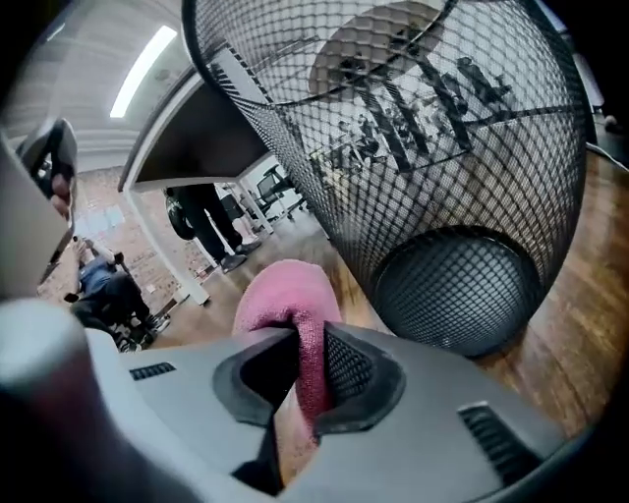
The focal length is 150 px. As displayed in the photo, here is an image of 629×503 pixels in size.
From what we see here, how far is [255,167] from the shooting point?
1.399 metres

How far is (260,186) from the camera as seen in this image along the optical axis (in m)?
3.143

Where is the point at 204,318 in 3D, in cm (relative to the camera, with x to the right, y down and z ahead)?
(-43.1, 28.0, 48.6)

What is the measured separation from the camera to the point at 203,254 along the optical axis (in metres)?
2.291

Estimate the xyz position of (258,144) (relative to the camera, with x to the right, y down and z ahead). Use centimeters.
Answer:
(-44.1, -85.9, 103.5)

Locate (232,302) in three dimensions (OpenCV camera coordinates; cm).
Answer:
(-29.7, 19.7, 49.5)

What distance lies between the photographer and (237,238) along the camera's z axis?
1315 millimetres

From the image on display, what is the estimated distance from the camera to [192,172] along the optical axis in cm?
76.7

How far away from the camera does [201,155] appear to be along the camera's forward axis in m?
0.677

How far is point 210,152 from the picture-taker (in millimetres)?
713

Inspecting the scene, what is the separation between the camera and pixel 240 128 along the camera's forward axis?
2.202 ft

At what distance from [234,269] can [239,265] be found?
0.046 meters

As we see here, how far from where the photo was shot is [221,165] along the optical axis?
0.966m
